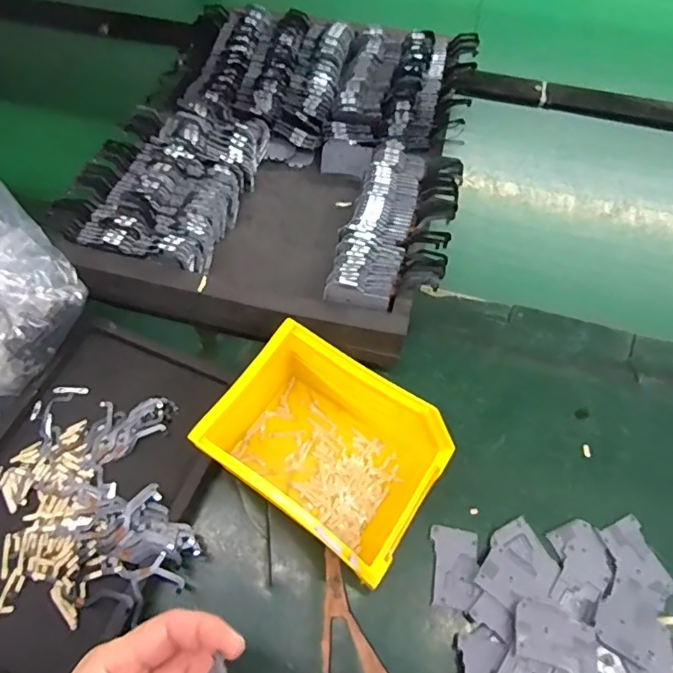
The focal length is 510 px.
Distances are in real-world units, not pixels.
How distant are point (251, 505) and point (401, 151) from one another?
33.3 centimetres

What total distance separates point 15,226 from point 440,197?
0.33 m

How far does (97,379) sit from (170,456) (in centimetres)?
9.0

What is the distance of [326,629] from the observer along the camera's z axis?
0.33m

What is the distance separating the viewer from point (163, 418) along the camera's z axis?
1.205ft

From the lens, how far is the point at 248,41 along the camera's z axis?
1.784 feet

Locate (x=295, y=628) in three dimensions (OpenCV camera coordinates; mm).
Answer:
(-27, 183, 330)

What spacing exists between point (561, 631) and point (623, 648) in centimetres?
3.5

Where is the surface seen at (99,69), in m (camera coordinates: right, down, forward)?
(-0.329, -0.371, 0.676)

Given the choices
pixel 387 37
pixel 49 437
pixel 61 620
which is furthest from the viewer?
pixel 387 37

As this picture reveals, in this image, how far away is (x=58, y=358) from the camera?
38.2cm

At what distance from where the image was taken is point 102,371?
0.39 meters

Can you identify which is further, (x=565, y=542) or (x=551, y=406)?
(x=551, y=406)

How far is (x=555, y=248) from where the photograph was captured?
19.05 inches

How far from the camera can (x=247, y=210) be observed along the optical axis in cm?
46.7

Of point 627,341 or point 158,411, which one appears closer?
point 158,411

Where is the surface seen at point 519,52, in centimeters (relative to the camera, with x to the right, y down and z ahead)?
(23.1, -36.3, 66.1)

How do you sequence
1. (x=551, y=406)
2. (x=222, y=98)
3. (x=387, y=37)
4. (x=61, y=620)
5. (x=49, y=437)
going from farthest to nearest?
(x=387, y=37) > (x=222, y=98) > (x=551, y=406) > (x=49, y=437) > (x=61, y=620)

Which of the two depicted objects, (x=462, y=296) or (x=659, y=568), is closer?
(x=659, y=568)

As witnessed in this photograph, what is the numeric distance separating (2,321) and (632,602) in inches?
18.07

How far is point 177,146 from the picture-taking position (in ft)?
1.48

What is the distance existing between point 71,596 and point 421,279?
0.31 meters

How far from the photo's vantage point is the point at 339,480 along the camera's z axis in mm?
367
